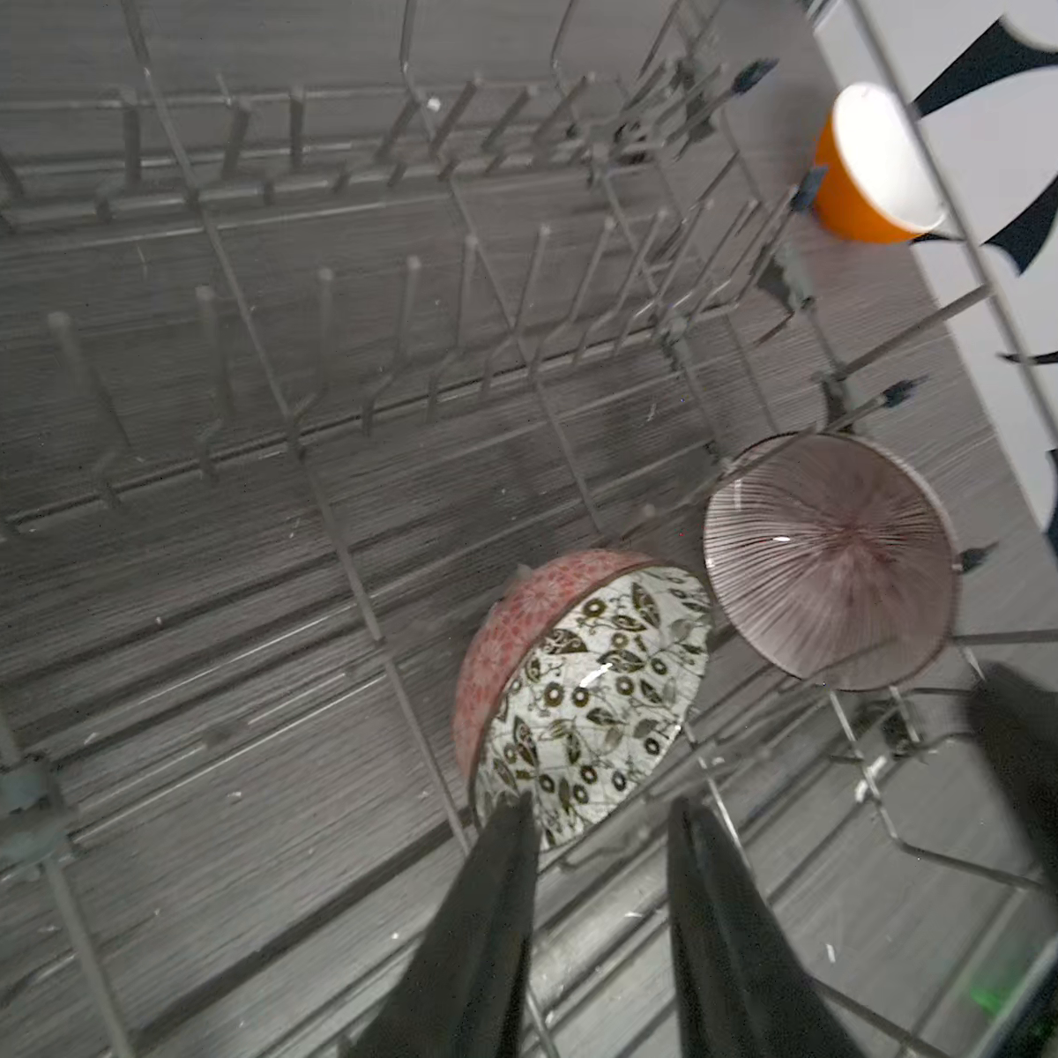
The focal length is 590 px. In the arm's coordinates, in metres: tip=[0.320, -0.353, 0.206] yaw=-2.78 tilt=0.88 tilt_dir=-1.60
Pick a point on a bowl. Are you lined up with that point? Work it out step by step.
Bowl: pixel (584, 663)
Where the gripper would land, going straight down: (592, 844)
Error right in the picture ≈ 0.063 m
Error up in the picture ≈ 0.041 m
Picture right, in the arm's axes = (cos(yaw), sin(yaw)) = (cos(-2.78), sin(-2.78)) = (-0.935, -0.354)
Picture up, in the arm's axes = (-sin(yaw), cos(yaw)) = (0.354, -0.935)
Move = error right × picture right + error up × picture up = 0.063 × (-0.935, -0.354) + 0.041 × (0.354, -0.935) = (-0.044, -0.061) m
New position = tip + move = (0.320, -0.353) + (-0.044, -0.061) = (0.276, -0.414) m
Length of the move = √((-0.044)² + (-0.061)²) = 0.075 m
Lined up (within 0.02 m)? 0.075 ≥ 0.02, so no
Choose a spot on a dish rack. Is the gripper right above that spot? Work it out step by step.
Dish rack: pixel (578, 207)
Where the gripper would land, going straight down: (592, 844)
Error right in the picture ≈ 0.070 m (measured in the arm's xy plane; from this camera angle, the point appears left of the landing spot)
Error up in the picture ≈ 0.303 m
Picture right, in the arm's axes = (cos(yaw), sin(yaw)) = (cos(-2.78), sin(-2.78)) = (-0.935, -0.354)
Picture up, in the arm's axes = (-sin(yaw), cos(yaw)) = (0.354, -0.935)
Move = error right × picture right + error up × picture up = 0.070 × (-0.935, -0.354) + 0.303 × (0.354, -0.935) = (0.042, -0.308) m
New position = tip + move = (0.320, -0.353) + (0.042, -0.308) = (0.362, -0.661) m
Length of the move = √(0.042² + (-0.308)²) = 0.311 m
Lined up (within 0.02 m)? 0.311 ≥ 0.02, so no
